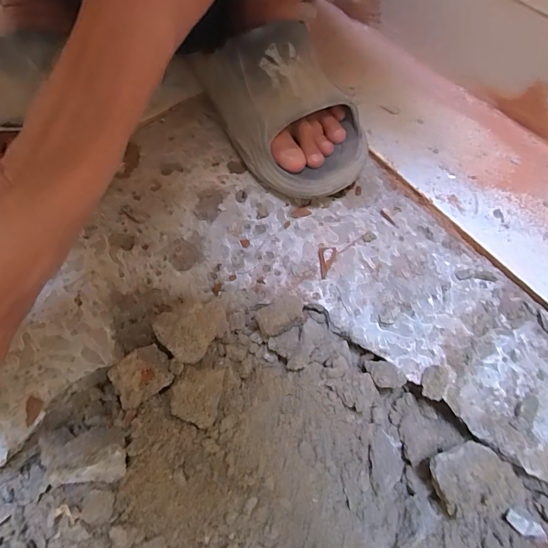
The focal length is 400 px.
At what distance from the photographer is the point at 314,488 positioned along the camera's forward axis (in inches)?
12.14

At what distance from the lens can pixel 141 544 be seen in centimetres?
28.1

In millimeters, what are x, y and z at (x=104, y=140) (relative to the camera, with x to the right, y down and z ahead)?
(-86, -67, 202)

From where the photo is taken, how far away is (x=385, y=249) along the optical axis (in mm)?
374

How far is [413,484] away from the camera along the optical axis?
301 mm

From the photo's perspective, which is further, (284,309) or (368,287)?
(368,287)

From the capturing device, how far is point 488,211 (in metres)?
0.39

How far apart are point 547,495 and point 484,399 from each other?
0.07 m

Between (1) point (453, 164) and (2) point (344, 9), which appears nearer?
(1) point (453, 164)

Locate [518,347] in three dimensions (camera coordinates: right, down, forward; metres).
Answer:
(0.205, 0.061, 0.335)

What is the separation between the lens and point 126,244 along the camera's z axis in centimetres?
36.2

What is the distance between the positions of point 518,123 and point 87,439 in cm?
52.6

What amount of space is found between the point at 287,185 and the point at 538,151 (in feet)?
0.93

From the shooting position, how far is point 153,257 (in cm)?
35.7

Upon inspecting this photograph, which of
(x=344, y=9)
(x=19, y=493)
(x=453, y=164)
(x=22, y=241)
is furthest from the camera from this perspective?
(x=344, y=9)

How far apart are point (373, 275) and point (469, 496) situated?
7.05 inches

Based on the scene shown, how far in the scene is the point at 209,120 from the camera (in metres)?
0.43

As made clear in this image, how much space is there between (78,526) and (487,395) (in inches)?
12.23

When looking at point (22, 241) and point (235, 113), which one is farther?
point (235, 113)

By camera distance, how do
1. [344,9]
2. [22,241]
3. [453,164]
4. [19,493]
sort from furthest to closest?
1. [344,9]
2. [453,164]
3. [19,493]
4. [22,241]

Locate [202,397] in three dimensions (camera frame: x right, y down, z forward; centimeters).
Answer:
(-5.3, 9.2, 29.9)

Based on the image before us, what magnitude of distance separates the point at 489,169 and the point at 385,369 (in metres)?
0.25

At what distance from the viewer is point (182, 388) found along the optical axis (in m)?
0.29
